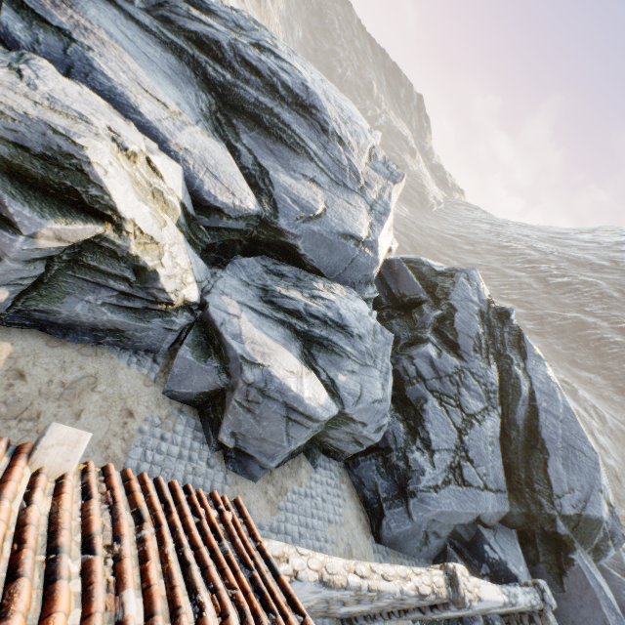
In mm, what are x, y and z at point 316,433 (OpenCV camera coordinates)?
(128, 3510, 9094)

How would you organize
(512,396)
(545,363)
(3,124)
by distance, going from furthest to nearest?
1. (545,363)
2. (512,396)
3. (3,124)

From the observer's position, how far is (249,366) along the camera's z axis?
7.33 meters

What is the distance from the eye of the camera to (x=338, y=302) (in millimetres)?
10805

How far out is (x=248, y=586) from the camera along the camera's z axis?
268 cm

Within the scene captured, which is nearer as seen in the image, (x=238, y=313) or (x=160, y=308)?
(x=160, y=308)

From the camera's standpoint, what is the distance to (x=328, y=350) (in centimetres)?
963

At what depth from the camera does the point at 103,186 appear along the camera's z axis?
541 cm

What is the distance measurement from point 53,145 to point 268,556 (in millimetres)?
6445

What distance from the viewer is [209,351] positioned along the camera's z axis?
766 centimetres

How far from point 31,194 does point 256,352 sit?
16.3ft

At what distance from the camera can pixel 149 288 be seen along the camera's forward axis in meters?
6.85

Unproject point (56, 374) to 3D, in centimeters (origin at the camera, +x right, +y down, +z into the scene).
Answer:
(-495, 120, 604)

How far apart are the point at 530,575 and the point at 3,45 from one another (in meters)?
22.2

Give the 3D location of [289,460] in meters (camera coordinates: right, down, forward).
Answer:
(-0.68, 4.38, 9.25)

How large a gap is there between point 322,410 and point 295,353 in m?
1.81

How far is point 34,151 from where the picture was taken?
190 inches

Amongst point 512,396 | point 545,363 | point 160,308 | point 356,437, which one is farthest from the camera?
point 545,363

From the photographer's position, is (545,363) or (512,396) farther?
(545,363)

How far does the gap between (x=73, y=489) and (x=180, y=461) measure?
4.53 m

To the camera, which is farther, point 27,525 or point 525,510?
point 525,510

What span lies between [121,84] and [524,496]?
18793 millimetres

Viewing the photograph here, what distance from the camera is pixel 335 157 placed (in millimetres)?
13219
